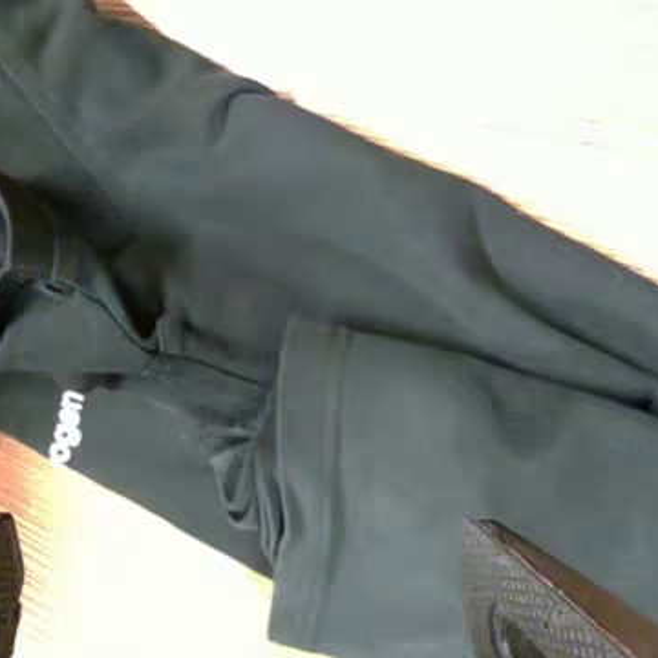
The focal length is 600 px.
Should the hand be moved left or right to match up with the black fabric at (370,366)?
Right.
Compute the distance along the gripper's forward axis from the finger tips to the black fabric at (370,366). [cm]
9.0 centimetres.
